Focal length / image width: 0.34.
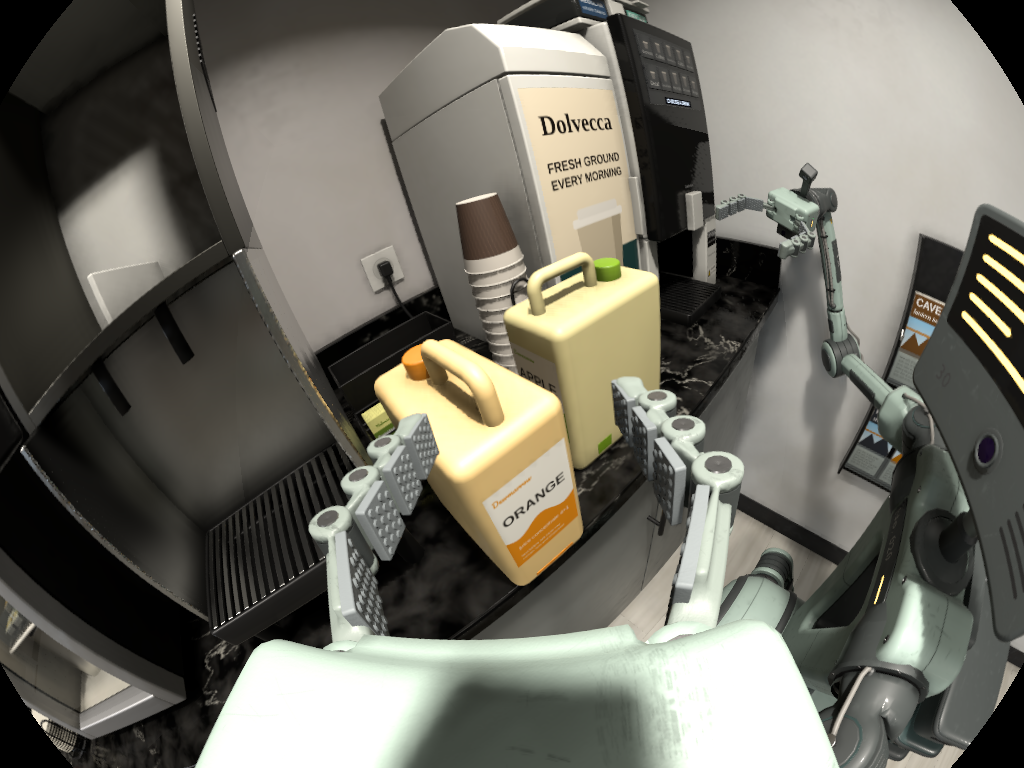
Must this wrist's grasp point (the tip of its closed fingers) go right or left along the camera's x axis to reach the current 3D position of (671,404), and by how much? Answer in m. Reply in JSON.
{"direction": "right", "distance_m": 0.054}

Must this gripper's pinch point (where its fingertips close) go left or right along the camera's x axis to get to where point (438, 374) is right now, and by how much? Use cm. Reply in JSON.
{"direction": "left", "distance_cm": 6.2}

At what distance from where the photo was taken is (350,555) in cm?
7.9

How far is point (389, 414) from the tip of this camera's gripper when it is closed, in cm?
19.4

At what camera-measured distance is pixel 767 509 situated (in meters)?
1.005

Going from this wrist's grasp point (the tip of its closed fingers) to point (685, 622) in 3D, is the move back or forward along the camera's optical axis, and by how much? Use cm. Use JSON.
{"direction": "back", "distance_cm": 10.4}

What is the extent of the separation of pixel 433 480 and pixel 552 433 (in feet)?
0.444

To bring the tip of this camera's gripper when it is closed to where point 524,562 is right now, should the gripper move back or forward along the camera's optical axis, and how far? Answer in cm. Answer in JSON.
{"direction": "forward", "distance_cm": 13.8}

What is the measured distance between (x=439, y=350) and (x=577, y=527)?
0.219 metres

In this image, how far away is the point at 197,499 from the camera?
28.7 cm

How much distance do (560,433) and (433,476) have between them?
116 mm

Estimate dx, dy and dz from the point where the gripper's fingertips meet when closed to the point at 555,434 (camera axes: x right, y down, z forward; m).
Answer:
(0.027, 0.015, 0.094)

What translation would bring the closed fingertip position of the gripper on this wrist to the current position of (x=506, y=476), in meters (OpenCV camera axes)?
(-0.007, 0.041, 0.078)

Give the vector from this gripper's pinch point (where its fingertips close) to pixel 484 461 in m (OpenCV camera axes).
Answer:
(-0.021, 0.027, 0.062)

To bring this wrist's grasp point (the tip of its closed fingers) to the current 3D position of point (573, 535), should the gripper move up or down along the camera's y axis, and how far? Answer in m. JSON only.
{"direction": "down", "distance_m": 0.131}

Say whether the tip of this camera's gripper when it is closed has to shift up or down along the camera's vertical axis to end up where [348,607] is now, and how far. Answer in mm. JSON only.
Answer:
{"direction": "down", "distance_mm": 29}

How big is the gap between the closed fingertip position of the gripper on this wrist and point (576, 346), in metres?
0.189

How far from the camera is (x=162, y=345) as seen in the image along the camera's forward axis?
226 mm

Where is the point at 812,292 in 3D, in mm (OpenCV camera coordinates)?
(707, -215, 594)

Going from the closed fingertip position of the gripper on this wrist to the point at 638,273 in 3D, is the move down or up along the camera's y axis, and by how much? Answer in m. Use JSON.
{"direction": "up", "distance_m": 0.146}
